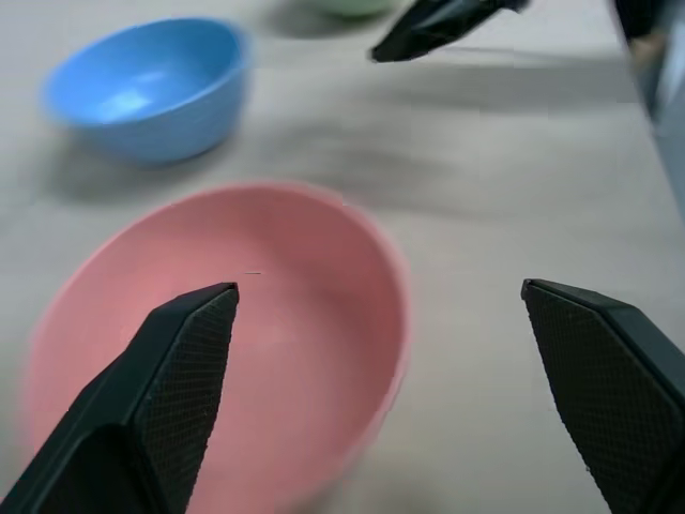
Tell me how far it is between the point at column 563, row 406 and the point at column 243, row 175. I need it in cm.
Approx. 24 centimetres

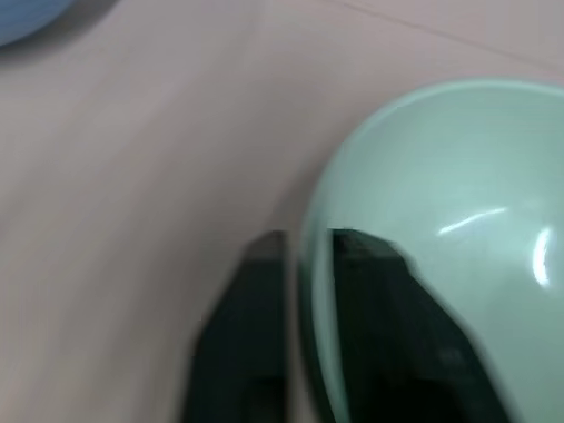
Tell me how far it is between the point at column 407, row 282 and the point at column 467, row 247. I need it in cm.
Approx. 8 centimetres

